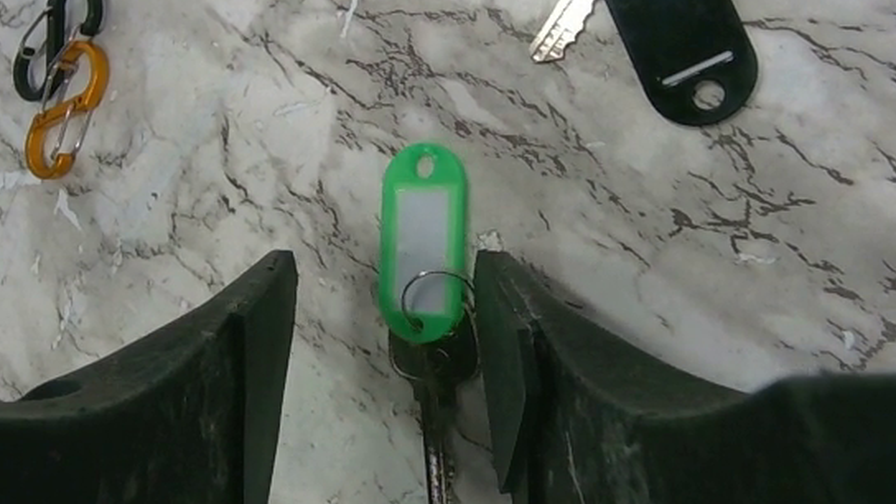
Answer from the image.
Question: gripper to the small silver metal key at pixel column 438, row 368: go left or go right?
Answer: right

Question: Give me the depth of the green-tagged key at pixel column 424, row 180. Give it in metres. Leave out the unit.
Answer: 0.163

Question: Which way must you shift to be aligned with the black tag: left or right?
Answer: right

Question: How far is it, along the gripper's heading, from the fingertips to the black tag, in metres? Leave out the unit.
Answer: 0.029

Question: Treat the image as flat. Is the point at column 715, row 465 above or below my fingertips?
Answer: below

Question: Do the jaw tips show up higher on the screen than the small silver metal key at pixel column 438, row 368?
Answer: yes

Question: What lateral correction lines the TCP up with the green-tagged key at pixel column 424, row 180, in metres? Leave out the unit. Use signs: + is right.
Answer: +0.009

